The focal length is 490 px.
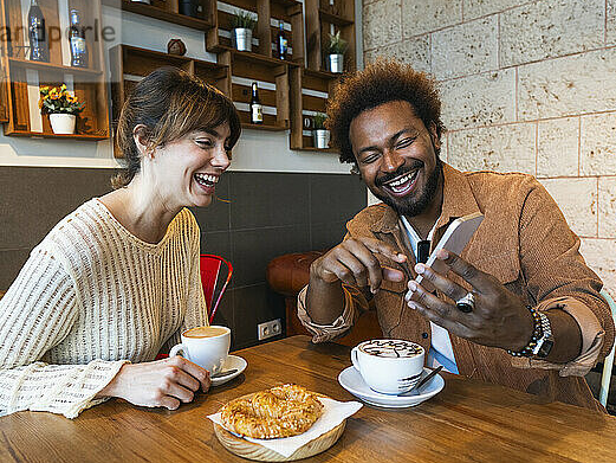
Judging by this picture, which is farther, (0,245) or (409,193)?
(0,245)

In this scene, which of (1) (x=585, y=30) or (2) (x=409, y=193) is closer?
(2) (x=409, y=193)

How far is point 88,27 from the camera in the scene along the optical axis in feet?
8.25

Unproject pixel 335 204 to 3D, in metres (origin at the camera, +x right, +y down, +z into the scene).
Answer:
(0.22, -0.22, 3.96)

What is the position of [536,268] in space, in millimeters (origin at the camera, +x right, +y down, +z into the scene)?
(618, 99, 1336)

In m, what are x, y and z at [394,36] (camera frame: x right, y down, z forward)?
(0.68, -1.55, 3.89)

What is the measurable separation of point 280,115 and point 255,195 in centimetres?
61

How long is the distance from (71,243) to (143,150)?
14.1 inches

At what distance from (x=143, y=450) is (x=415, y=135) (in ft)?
3.76

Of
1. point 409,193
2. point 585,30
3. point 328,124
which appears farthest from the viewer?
point 585,30

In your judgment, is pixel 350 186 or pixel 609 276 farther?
pixel 350 186

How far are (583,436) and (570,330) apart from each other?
0.84 ft

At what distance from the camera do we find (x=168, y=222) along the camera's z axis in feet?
4.50

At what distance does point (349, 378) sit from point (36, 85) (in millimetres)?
2216

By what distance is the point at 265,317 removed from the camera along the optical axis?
11.2 feet

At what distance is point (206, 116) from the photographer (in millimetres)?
1309

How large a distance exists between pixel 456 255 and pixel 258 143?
8.74 feet

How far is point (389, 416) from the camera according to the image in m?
0.87

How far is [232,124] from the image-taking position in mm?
1403

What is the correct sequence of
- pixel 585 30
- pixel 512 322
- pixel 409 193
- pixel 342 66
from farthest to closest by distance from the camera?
pixel 342 66 > pixel 585 30 > pixel 409 193 > pixel 512 322

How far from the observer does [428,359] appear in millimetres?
1435

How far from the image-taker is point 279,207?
138 inches

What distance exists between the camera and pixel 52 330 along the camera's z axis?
3.48 ft
